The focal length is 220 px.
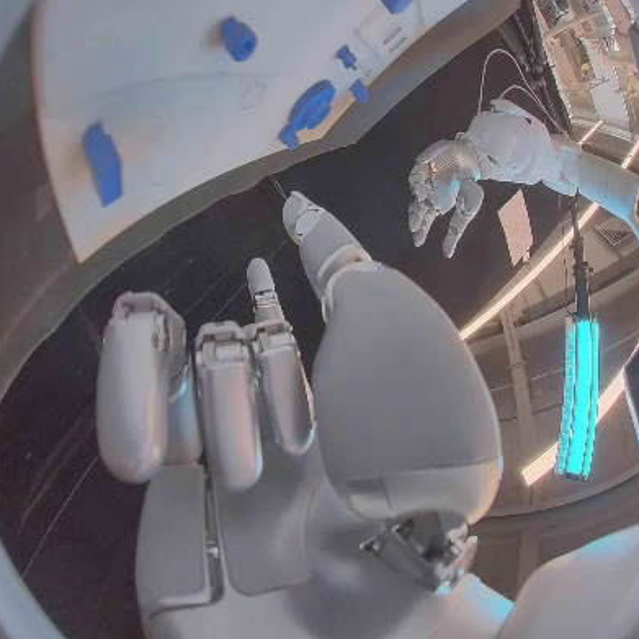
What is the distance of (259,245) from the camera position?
0.814 m

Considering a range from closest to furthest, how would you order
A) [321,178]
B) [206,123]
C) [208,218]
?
[206,123] → [208,218] → [321,178]

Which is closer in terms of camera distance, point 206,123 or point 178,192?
point 206,123

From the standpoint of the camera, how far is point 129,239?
0.152 m

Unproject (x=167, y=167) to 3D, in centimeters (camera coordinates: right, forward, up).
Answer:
(-11.2, 12.2, 8.6)

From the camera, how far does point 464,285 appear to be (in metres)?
1.074

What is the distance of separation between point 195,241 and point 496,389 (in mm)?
3515

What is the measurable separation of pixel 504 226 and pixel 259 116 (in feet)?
4.476

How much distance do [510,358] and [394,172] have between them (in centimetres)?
243.4

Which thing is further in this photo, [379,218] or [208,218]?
[379,218]

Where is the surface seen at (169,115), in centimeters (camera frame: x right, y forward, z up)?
(-8.6, 8.5, 9.0)

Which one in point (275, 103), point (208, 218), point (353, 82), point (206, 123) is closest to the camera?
point (206, 123)

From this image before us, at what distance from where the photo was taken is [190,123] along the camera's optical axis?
0.106 meters

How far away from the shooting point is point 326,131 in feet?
1.175

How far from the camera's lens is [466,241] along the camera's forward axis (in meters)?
0.984

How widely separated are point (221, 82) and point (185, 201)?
13.0cm

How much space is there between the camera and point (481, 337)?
256.4 cm

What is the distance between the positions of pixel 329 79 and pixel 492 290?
1.355 m

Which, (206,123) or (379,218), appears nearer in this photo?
(206,123)

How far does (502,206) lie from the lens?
0.895m

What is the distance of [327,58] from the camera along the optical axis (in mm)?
147

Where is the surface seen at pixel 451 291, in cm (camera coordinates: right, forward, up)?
(73.7, 109.1, 11.5)

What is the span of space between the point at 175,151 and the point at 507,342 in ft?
10.641
